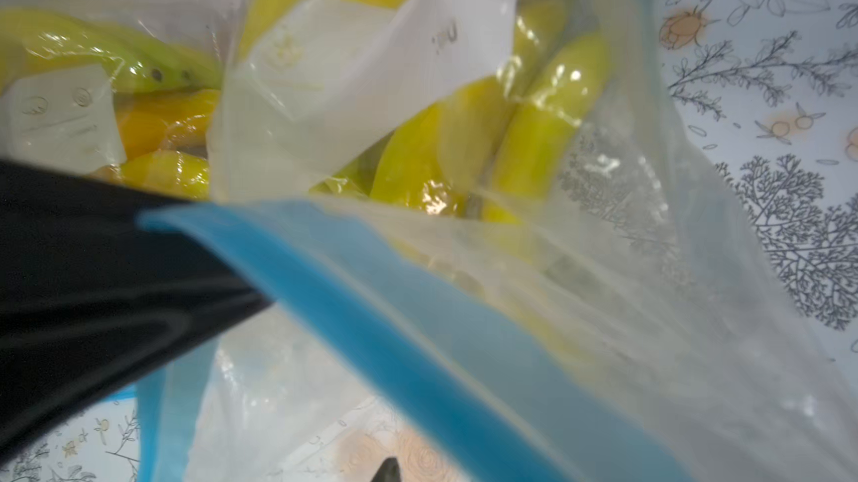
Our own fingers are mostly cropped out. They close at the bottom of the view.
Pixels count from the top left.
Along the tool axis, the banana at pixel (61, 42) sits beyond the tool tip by 154 mm.
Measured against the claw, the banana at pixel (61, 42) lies left.
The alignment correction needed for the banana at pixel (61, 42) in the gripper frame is 217 mm left and 117 mm up.
